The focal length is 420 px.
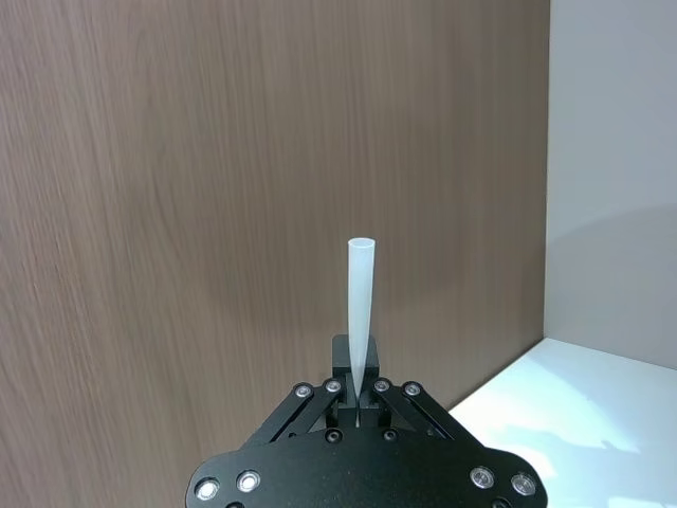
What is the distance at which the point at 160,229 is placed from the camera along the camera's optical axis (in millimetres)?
317

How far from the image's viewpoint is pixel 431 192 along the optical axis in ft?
1.728

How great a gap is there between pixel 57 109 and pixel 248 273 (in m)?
0.182

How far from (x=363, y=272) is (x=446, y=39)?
0.454 metres

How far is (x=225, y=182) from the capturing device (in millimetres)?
347

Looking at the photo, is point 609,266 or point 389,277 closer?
point 389,277

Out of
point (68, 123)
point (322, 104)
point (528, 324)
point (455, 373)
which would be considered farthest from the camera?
point (528, 324)

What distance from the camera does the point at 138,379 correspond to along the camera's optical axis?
31.0 cm

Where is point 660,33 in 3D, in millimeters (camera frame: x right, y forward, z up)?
(419, 541, 280)

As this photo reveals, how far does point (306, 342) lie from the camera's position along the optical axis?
16.30 inches

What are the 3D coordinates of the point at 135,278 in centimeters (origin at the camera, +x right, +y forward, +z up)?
(-15.2, 30.8, -2.3)

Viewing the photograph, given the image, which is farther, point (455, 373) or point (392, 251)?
point (455, 373)

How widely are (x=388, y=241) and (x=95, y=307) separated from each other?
303mm

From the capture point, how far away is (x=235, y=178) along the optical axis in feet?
1.155

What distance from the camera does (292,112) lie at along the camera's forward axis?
1.238ft

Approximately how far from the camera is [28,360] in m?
0.267

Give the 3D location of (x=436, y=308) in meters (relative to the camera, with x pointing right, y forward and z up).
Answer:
(0.131, 0.568, -0.083)

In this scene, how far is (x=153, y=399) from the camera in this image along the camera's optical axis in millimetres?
318

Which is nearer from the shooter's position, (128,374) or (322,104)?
(128,374)

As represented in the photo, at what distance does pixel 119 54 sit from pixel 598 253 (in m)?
0.716

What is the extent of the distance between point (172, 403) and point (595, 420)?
0.569 m

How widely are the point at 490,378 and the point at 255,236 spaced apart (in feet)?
1.731

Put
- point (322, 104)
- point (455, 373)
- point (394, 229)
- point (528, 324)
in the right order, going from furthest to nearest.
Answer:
point (528, 324)
point (455, 373)
point (394, 229)
point (322, 104)
